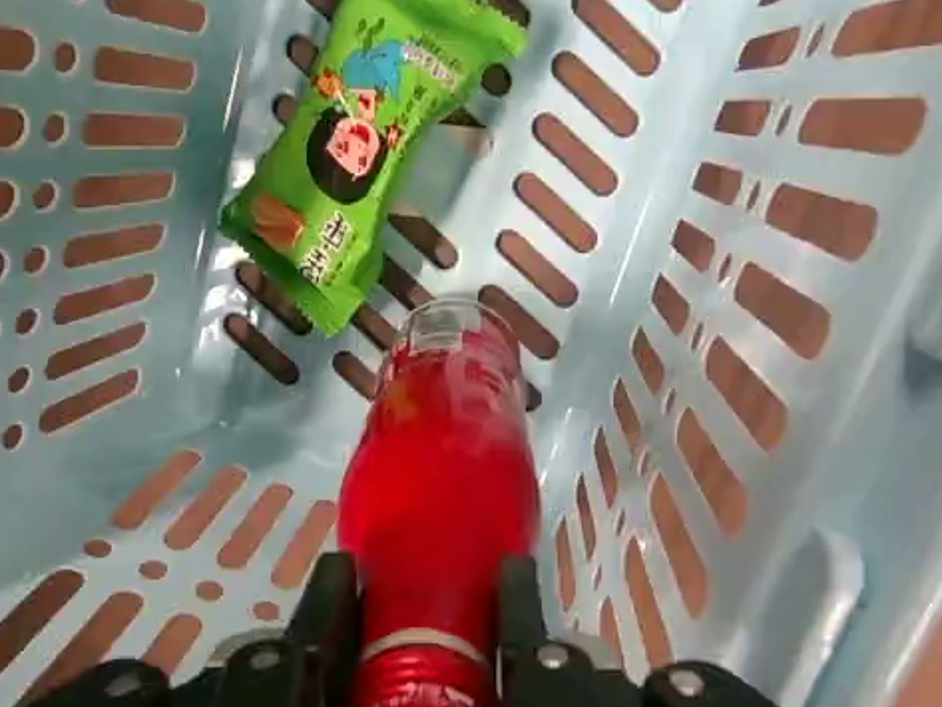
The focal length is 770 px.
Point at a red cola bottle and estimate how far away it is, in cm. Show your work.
Location: (433, 496)
Opposite edges: (339, 546), (532, 547)
Apparent span = sqrt((532 - 339)^2 + (547 - 546)^2) = 193 px
True span ≈ 4.1 cm
Depth = focal length * true span / apparent span = 770 * 4.1 / 193 = 16.4 cm
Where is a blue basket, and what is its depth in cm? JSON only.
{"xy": [12, 100], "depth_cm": 19.1}
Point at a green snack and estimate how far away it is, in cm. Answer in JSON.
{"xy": [369, 128], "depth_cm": 24.3}
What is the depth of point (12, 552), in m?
0.223
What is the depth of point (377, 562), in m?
0.151
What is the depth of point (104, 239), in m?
0.247
